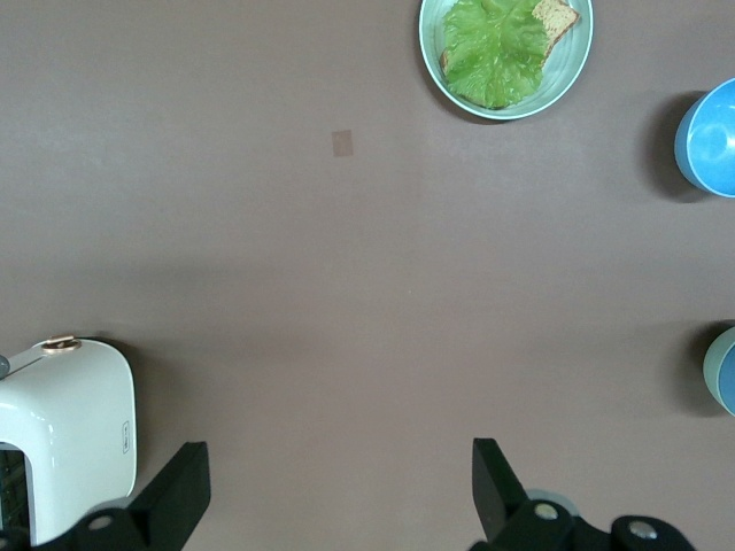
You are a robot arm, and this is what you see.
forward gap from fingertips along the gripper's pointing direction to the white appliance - 29.0 centimeters
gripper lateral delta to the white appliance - left: 30.8 centimeters
